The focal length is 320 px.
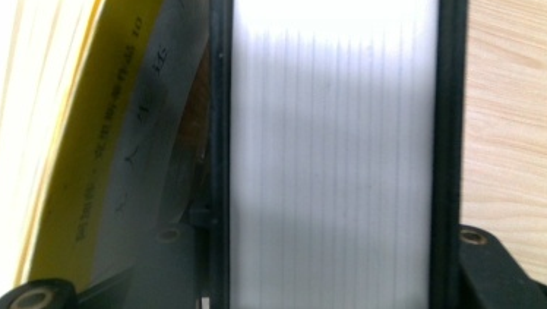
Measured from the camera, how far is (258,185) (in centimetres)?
6.1

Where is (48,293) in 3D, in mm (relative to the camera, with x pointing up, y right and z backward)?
(-27, -43, -60)

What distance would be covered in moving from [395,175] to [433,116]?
13 mm

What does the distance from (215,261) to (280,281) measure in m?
0.014

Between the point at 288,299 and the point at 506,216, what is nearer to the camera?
the point at 288,299

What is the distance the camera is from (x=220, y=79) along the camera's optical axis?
6.0cm

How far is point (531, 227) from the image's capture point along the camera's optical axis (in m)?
0.267

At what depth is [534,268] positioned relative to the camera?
268mm

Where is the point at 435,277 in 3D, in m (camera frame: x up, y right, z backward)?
(-0.023, 0.031, -0.060)

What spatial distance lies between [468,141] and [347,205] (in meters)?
0.255

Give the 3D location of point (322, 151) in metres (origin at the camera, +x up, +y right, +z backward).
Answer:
(0.001, 0.009, -0.060)

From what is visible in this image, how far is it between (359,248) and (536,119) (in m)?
0.291

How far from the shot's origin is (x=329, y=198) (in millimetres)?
61

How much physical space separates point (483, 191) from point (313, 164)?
0.881 ft

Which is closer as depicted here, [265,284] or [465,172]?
[265,284]

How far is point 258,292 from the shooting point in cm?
6.3

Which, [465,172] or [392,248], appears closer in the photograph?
[392,248]

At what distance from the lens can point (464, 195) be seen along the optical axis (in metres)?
0.267

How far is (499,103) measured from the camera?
0.265 m

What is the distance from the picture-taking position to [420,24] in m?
0.057
